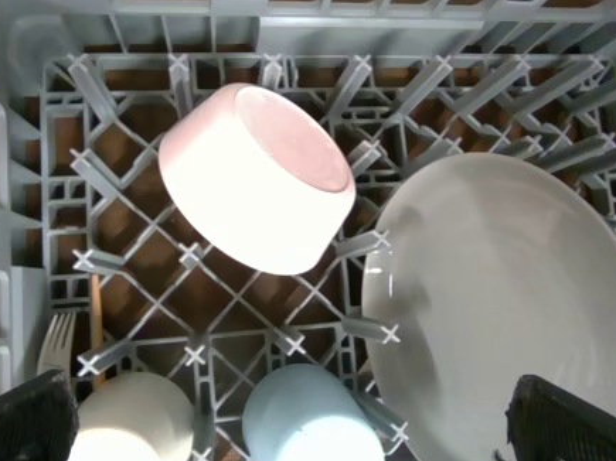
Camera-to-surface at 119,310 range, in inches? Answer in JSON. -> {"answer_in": 12.3}
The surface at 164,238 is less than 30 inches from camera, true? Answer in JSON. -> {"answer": true}
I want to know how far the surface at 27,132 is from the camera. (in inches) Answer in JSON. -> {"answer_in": 10.7}
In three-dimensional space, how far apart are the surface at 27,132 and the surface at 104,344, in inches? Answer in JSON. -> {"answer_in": 5.6}
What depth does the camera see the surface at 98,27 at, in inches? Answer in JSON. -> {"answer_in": 10.8}
